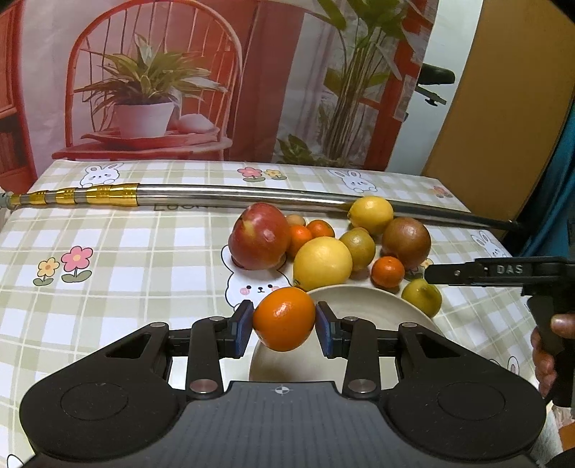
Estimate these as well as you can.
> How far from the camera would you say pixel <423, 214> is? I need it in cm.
41.5 centimeters
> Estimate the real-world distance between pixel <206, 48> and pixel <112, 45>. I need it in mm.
205 millimeters
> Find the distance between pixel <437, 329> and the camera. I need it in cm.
22.7 centimeters
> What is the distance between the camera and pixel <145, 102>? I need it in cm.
47.2 centimeters
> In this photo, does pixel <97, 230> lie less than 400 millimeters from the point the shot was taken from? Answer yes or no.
Yes
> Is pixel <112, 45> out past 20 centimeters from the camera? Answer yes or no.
Yes
